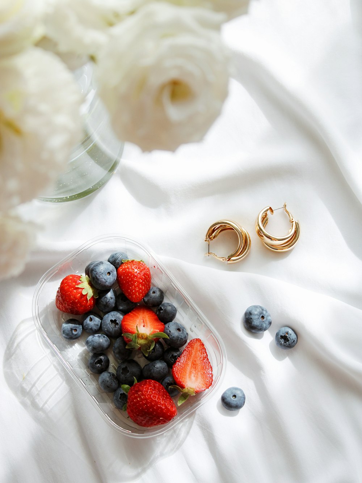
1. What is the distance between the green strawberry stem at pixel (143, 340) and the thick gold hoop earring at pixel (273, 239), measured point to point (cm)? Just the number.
10.5
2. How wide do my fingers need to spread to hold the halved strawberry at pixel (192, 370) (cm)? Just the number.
2.5
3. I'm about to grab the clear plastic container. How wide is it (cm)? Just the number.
9.2
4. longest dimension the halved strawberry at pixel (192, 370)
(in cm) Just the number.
4.2
